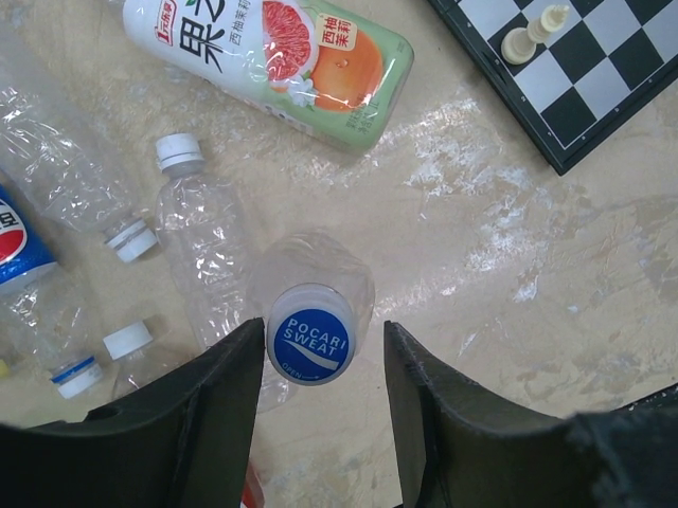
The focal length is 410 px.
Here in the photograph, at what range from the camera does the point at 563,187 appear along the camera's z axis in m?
0.355

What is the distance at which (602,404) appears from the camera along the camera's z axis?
38.1cm

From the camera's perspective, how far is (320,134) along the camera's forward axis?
0.950 feet

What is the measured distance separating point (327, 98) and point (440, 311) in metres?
0.201

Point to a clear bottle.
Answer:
[339,270]

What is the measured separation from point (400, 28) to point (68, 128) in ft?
0.864

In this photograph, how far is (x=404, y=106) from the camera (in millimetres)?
337

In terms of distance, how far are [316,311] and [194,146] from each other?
0.726 feet

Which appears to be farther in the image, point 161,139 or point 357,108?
point 161,139

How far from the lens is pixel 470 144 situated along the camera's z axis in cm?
34.5

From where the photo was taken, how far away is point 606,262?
0.366 meters

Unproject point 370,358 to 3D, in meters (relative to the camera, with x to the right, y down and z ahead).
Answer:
(0.021, 0.088, 0.358)

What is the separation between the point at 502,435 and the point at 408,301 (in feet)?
1.041

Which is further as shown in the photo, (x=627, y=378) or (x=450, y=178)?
(x=627, y=378)

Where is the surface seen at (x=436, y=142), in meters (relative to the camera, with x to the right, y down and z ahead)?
(0.076, -0.096, 0.343)

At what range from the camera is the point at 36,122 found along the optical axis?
10.91 inches

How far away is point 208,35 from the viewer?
0.246 metres

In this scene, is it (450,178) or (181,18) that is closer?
(181,18)
